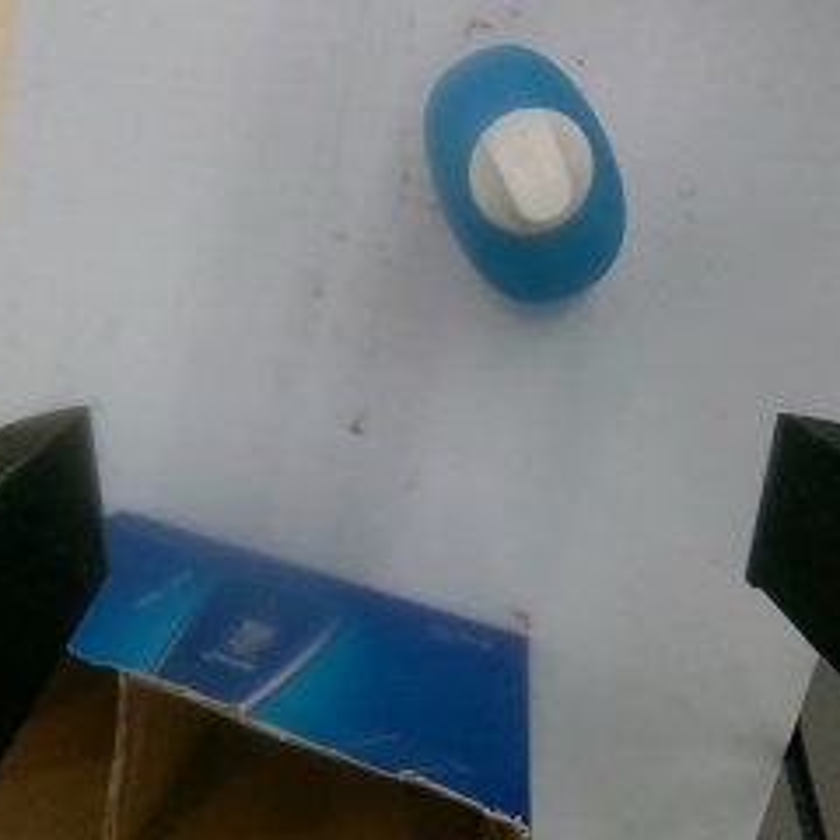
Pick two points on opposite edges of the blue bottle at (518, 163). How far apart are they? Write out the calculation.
Real size ≈ 8.0 cm
Edges: (467, 59), (581, 288)
Size in the image = √((581 − 467)² + (288 − 59)²) = 256 px
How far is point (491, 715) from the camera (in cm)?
31.5
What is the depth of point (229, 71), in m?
0.41
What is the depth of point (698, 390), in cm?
37.8
